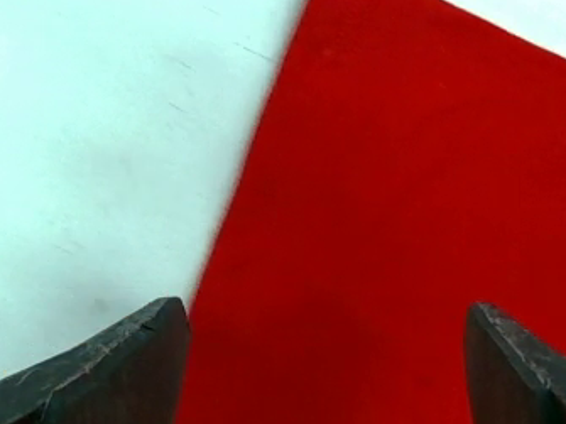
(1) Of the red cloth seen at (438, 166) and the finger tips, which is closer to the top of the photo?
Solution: The red cloth seen at (438, 166) is closer to the top edge than the finger tips.
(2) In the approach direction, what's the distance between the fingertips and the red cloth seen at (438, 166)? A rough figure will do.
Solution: The red cloth: 8 centimeters.
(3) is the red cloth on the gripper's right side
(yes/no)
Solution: yes
